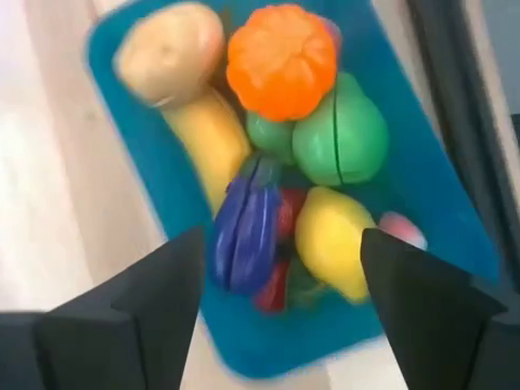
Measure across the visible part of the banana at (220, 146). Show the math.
True size: about 3.2 cm
Opposite edges: (192, 161), (245, 134)
Size in pixels = sqrt((245 - 192)^2 + (161 - 134)^2) = 59 px
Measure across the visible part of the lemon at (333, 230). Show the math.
True size: about 4.6 cm
Opposite edges: (328, 285), (338, 194)
Size in pixels = sqrt((338 - 328)^2 + (285 - 194)^2) = 92 px
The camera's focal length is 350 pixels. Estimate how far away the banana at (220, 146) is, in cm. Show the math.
Depth = focal length * true size / size in pixels = 350 * 3.2 / 59 = 19.0 cm
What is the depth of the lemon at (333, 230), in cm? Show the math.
Depth = focal length * true size / size in pixels = 350 * 4.6 / 92 = 17.5 cm
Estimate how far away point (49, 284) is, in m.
0.246
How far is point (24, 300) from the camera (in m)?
0.249
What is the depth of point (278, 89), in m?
0.156
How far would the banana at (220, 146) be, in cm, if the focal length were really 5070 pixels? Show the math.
Depth = focal length * true size / size in pixels = 5070 * 3.2 / 59 = 275.0 cm
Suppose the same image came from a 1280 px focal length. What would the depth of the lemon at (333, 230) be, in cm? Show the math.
Depth = focal length * true size / size in pixels = 1280 * 4.6 / 92 = 64.0 cm
